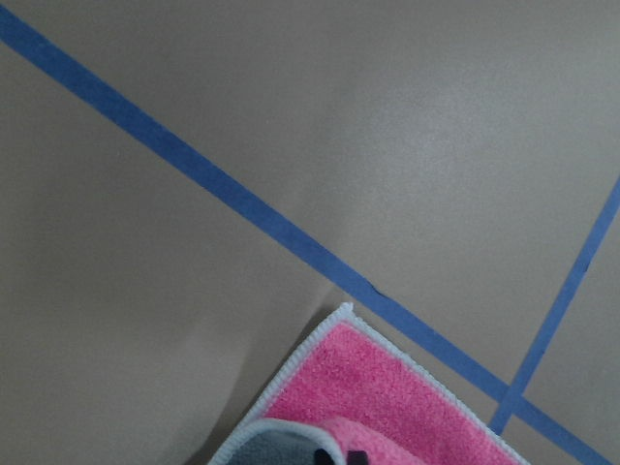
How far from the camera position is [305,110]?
0.189 meters

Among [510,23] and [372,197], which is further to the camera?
[510,23]

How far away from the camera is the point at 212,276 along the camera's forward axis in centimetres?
17.9

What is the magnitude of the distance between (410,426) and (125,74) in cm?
19.3

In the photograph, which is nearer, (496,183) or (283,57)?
(283,57)

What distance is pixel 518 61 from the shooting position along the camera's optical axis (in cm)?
22.4

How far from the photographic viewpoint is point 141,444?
172 millimetres

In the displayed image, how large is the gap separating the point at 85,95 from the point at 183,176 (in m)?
0.044

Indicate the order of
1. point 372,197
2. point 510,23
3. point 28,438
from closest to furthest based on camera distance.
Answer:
point 28,438
point 372,197
point 510,23

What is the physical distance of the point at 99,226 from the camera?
166mm

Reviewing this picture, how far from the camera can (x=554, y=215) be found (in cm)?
23.4

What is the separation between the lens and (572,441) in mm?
243

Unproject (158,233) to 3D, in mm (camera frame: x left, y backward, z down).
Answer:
(58, -172, 0)

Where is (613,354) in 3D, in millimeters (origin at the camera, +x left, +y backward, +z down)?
(-171, -251, 67)

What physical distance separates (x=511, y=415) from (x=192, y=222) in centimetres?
18.5

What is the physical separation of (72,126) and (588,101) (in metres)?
0.249

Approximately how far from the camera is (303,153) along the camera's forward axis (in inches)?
7.47

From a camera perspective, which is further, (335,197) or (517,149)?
(517,149)

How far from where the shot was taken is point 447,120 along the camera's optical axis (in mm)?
212

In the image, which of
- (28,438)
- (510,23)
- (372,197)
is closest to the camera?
(28,438)

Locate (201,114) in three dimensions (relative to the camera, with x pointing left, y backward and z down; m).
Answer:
(0.043, -0.176, -0.047)

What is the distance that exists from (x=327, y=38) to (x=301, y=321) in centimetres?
12.1

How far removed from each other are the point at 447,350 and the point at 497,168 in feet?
0.303
